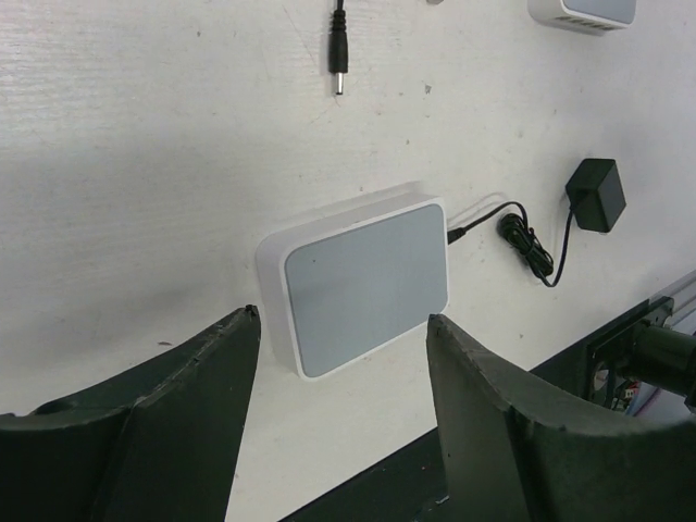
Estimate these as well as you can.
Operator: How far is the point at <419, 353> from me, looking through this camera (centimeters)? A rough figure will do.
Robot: 30 centimeters
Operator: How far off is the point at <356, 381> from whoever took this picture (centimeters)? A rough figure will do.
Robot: 27 centimeters
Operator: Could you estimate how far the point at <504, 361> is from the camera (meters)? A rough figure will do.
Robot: 0.10 meters
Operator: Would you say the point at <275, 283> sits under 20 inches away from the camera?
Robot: yes
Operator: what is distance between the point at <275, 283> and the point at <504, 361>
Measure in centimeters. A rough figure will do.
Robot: 12 centimeters
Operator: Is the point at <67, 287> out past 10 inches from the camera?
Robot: no
